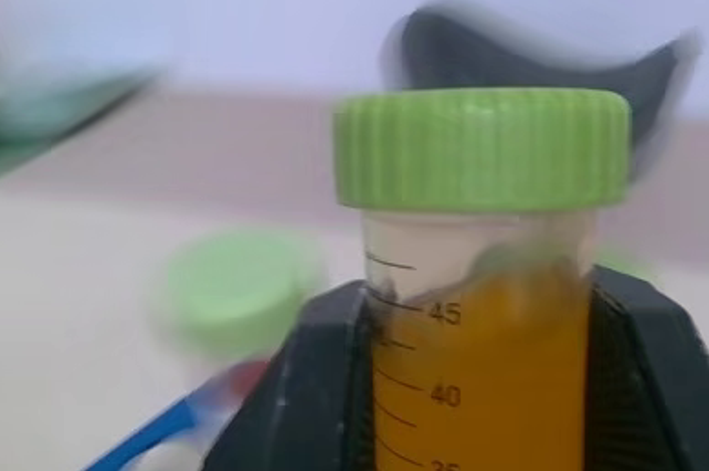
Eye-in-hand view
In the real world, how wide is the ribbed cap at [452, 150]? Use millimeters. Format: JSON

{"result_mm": 12}

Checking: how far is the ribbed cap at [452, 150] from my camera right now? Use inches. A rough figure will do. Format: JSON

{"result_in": 3}

